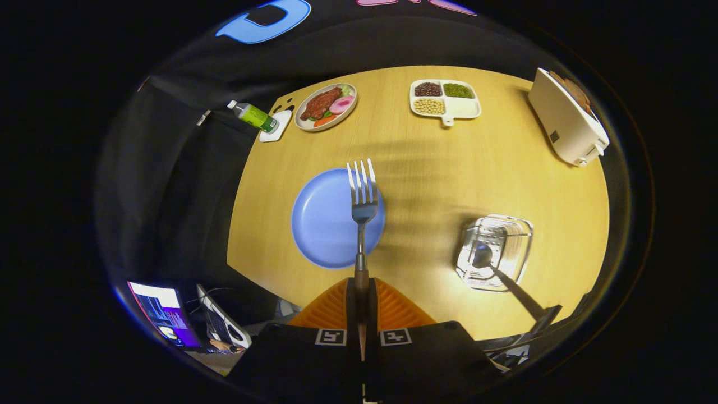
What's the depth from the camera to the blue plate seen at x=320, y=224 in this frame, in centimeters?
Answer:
Roughly 37.0 cm.
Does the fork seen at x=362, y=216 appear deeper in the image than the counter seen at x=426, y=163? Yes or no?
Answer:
no
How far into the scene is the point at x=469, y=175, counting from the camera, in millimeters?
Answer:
About 277 mm from the camera.
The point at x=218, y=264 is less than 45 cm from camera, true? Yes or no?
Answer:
no
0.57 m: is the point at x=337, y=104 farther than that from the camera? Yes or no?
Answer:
no
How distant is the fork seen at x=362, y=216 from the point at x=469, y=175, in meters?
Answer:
Close to 0.228 m.
